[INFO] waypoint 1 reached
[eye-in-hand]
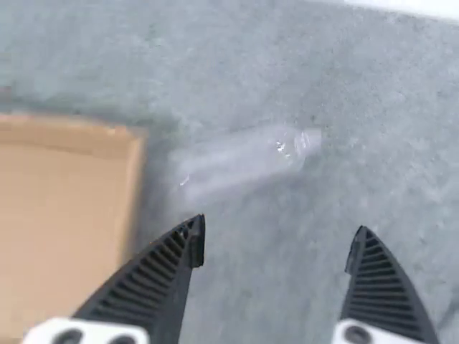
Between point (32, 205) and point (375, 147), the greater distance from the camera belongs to point (375, 147).
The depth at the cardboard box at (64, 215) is 22.5 centimetres.
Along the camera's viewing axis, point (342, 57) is 28.7 centimetres out.
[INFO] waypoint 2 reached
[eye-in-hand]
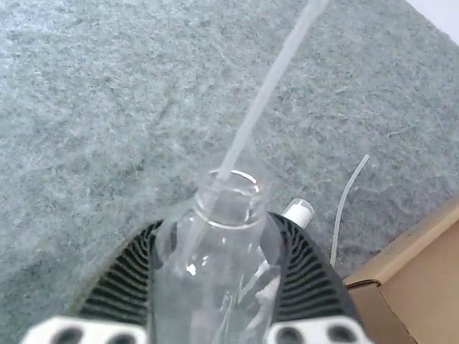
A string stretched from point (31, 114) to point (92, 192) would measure 7.6 centimetres.
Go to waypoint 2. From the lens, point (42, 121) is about 22.9 centimetres away.
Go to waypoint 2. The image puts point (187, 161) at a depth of 23.5 centimetres.
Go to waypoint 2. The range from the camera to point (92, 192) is 21.3 centimetres.
